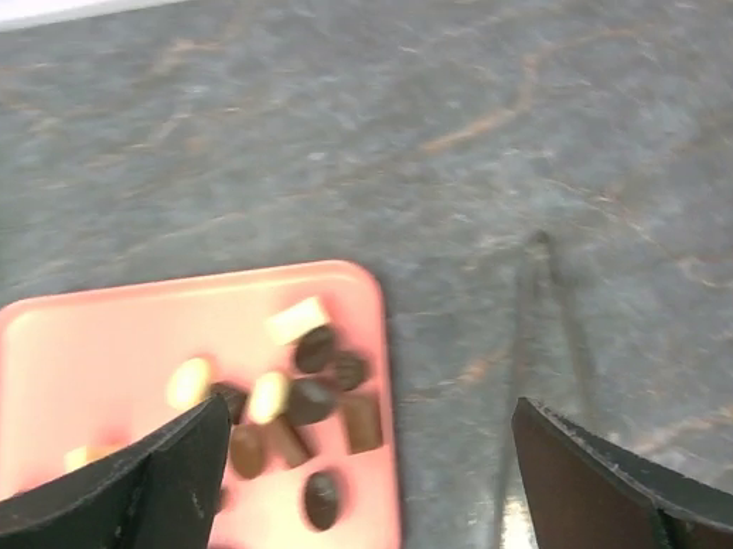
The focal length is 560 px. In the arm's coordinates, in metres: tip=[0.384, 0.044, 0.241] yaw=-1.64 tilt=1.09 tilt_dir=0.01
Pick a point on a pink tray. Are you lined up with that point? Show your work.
Pink tray: pixel (77, 368)
Where the gripper would land, going straight down: (428, 440)
Error right in the picture ≈ -0.262 m
Error up in the picture ≈ 0.057 m
Picture right, in the arm's axes = (cos(yaw), sin(yaw)) = (cos(-1.64), sin(-1.64)) = (-0.069, -0.998)
Picture up, in the arm's axes = (-sin(yaw), cos(yaw)) = (0.998, -0.069)
Move = error right × picture right + error up × picture up = -0.262 × (-0.069, -0.998) + 0.057 × (0.998, -0.069) = (0.075, 0.258) m
Target = tip + move = (0.384, 0.044) + (0.075, 0.258) = (0.459, 0.302) m
Length of the move = √(0.075² + 0.258²) = 0.269 m
Lined up (within 0.02 m)? 0.269 ≥ 0.02, so no
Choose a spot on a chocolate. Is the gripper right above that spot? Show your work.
Chocolate: pixel (313, 396)
Where the gripper would land, going straight down: (428, 440)
Error right in the picture ≈ -0.072 m
Error up in the picture ≈ 0.029 m
Picture right, in the arm's axes = (cos(yaw), sin(yaw)) = (cos(-1.64), sin(-1.64)) = (-0.069, -0.998)
Picture up, in the arm's axes = (-sin(yaw), cos(yaw)) = (0.998, -0.069)
Move = error right × picture right + error up × picture up = -0.072 × (-0.069, -0.998) + 0.029 × (0.998, -0.069) = (0.034, 0.070) m
Target = tip + move = (0.384, 0.044) + (0.034, 0.070) = (0.418, 0.114) m
Length of the move = √(0.034² + 0.070²) = 0.078 m
Lined up (within 0.02 m)? 0.078 ≥ 0.02, so no
